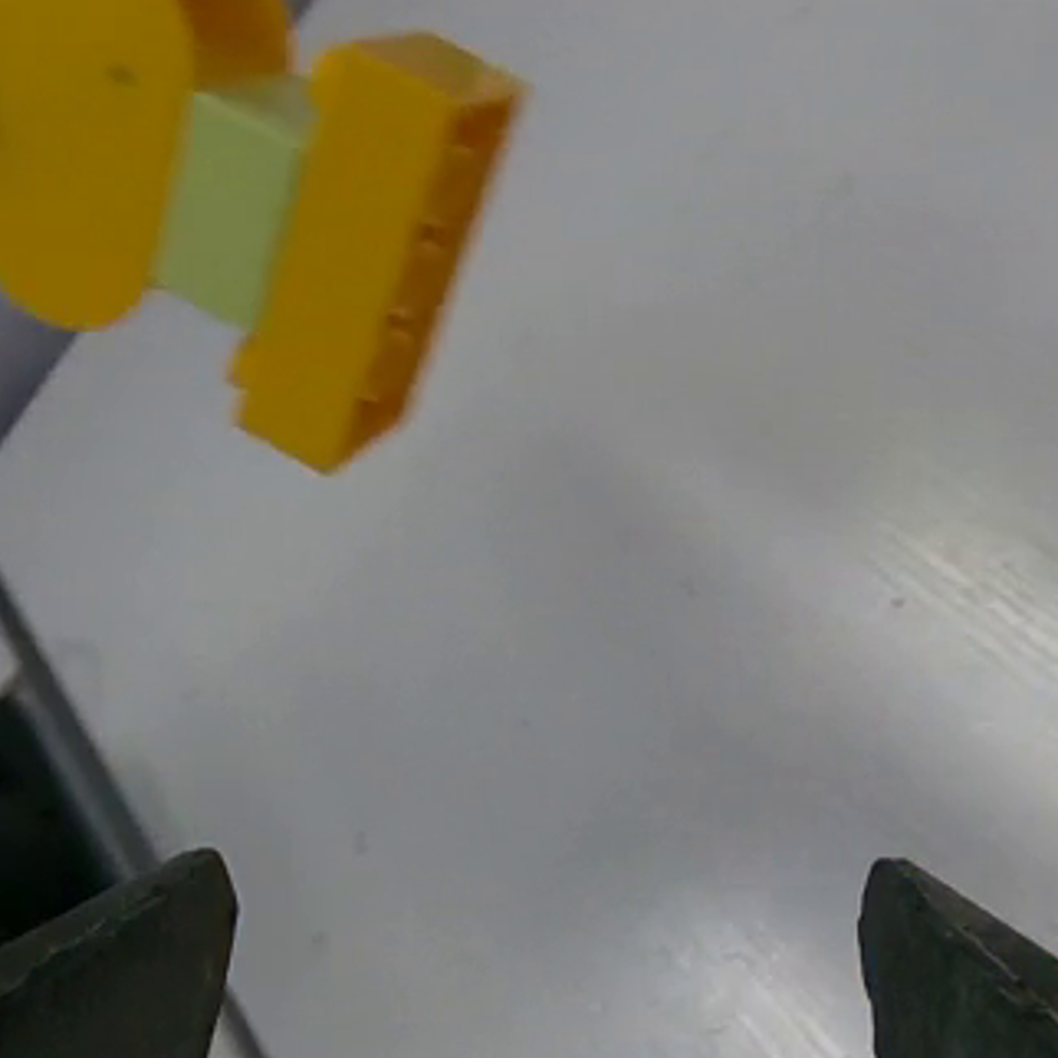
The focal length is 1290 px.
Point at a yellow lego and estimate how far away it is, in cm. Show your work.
Pixel: (412, 116)
Opposite edges: (284, 449), (436, 36)
Span in pixels = sqrt((436 - 284)**2 + (449 - 36)**2) = 440 px
Real span ~ 6.7 cm
Distance = focal length * real span / span in pixels = 1290 * 6.7 / 440 = 19.6 cm
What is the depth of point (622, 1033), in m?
0.414
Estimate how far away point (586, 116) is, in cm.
53.6
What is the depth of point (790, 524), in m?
0.429
